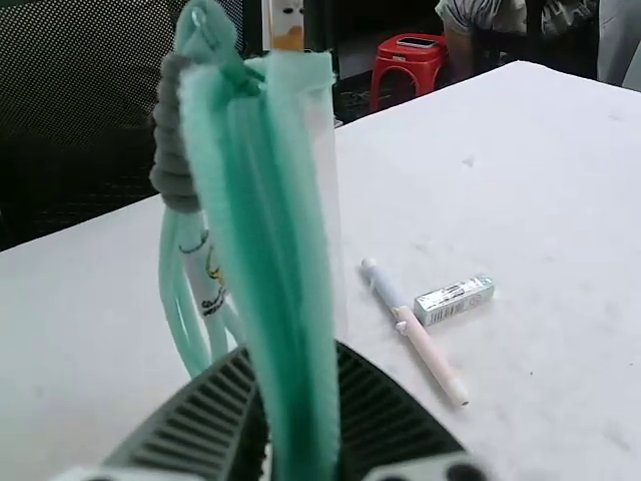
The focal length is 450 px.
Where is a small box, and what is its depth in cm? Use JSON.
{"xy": [455, 300], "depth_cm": 32.2}
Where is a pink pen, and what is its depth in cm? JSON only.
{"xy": [417, 336], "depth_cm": 30.7}
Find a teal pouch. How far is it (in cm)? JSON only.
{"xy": [270, 251], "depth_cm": 8.8}
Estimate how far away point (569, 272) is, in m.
0.350
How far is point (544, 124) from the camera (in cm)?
54.3
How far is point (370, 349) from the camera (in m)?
0.311
